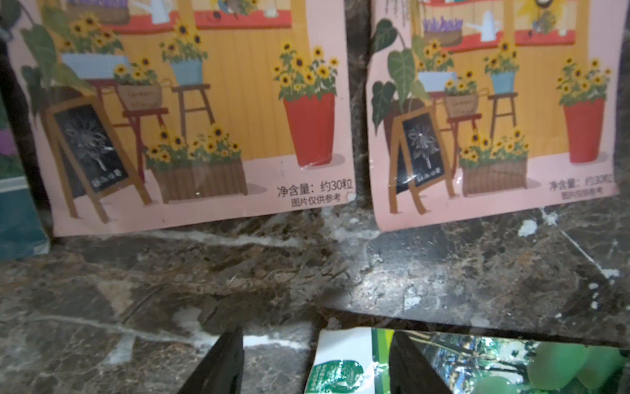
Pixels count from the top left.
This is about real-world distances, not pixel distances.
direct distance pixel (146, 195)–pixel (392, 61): 4 inches
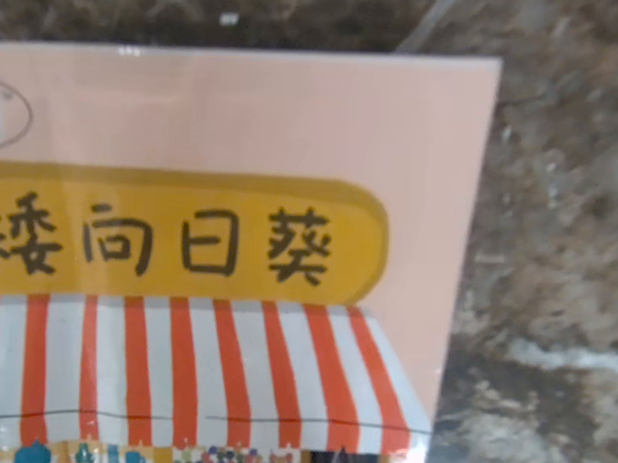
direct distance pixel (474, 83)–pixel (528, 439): 3 inches
